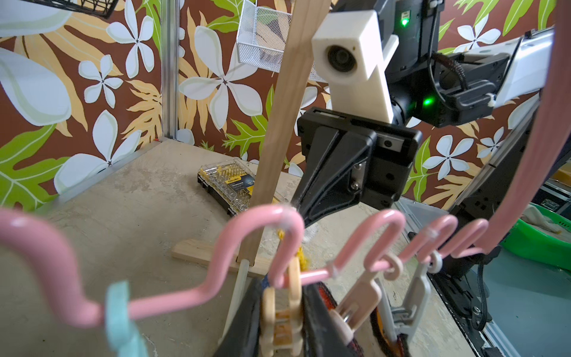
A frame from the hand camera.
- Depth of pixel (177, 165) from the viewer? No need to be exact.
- 20 inches
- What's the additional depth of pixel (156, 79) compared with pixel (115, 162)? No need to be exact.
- 3 inches
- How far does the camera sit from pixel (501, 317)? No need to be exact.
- 15 inches
